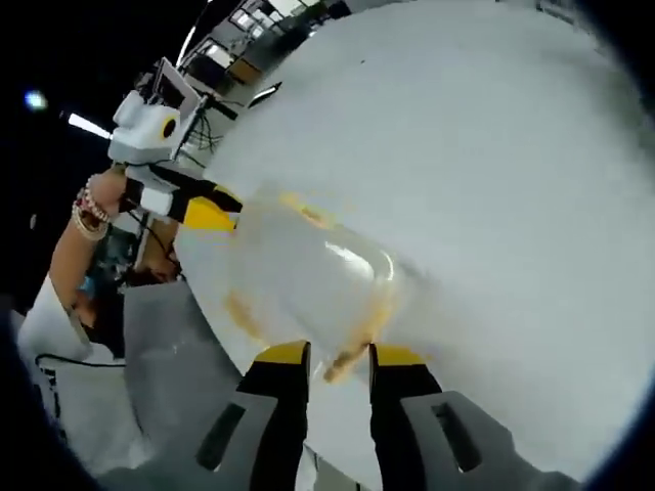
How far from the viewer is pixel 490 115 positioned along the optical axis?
0.161 meters

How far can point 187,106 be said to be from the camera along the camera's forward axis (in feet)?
1.761

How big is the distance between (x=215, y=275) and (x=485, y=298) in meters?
0.397

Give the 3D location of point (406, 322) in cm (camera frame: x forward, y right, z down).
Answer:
(16.7, 5.9, 6.2)

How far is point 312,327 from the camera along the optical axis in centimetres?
21.4

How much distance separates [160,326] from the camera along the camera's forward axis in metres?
0.299

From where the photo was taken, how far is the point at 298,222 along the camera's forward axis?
0.868 feet

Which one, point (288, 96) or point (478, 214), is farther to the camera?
point (288, 96)

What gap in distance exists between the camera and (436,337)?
15.1 centimetres

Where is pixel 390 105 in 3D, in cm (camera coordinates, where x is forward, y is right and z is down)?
(23.9, 7.4, -19.3)

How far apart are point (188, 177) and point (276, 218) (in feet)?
0.438

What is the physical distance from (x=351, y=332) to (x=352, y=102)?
0.320 meters

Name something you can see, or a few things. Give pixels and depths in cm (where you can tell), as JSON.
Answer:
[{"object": "table", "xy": [491, 153], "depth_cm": 15.7}, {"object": "container", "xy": [297, 276], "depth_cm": 24.3}, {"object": "grey mesh chair", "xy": [154, 349]}]

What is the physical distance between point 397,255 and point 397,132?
0.148 metres

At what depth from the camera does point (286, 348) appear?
0.101 m

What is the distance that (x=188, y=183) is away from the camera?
7.68 inches

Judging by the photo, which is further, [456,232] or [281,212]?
[281,212]

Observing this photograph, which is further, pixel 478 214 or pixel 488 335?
pixel 478 214
